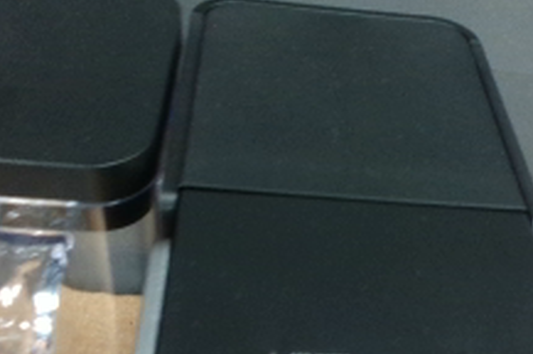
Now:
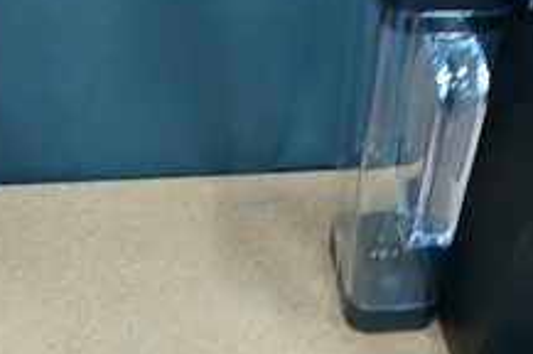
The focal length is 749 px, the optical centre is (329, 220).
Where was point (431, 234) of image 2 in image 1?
out of view
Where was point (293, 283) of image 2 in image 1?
out of view
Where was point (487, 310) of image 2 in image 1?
out of view
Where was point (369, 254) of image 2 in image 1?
out of view
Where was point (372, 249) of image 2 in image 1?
out of view
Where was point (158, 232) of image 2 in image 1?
out of view
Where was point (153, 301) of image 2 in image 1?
out of view
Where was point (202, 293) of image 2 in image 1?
out of view
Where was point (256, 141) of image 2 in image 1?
hidden
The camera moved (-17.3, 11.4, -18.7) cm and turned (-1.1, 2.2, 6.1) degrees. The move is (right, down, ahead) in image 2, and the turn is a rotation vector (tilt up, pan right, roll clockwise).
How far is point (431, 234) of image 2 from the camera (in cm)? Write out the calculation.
Match in image 1: out of view, so can't triangulate
Estimated depth ≈ 48.0 cm
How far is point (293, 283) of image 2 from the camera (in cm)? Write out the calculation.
Match in image 1: out of view, so can't triangulate
Estimated depth ≈ 64.5 cm
